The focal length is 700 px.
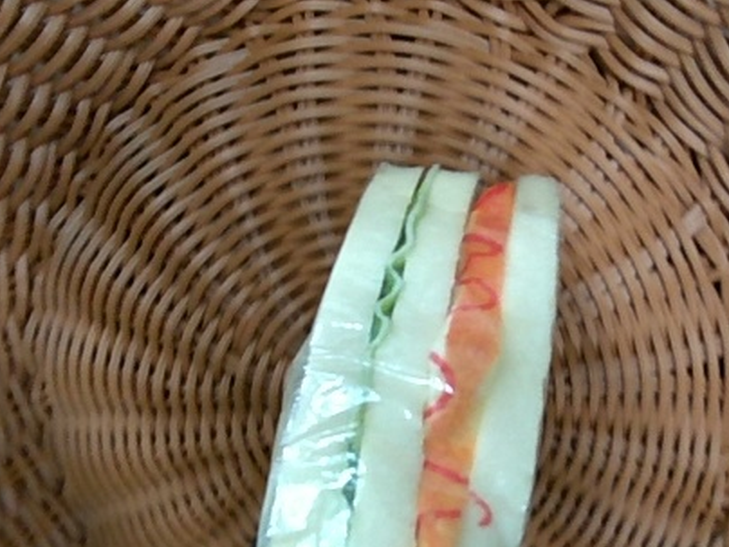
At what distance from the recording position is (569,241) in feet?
0.626

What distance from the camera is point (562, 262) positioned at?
0.629 ft

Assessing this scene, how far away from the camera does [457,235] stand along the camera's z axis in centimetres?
15.8

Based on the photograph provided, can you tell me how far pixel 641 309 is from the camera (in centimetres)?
18.9

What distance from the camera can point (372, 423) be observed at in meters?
0.132

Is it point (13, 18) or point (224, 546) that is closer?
point (13, 18)

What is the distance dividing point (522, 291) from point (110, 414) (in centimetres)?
13.9

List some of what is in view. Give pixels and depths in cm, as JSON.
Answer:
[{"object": "sandwich", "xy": [414, 435], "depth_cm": 13.0}]

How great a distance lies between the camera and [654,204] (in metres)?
0.186

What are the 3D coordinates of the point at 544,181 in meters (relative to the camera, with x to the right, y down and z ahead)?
(0.046, -0.023, 0.176)

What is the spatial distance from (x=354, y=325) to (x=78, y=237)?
11.2 centimetres

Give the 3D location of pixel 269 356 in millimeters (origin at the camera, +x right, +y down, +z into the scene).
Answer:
(-28, 25, 212)

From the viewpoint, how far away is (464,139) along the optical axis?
19.7 cm

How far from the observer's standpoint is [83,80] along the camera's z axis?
7.98 inches

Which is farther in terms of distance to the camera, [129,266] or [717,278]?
[129,266]

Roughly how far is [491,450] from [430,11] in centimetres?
12.2

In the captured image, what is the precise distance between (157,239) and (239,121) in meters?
0.042

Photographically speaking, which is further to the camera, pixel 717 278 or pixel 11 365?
pixel 11 365
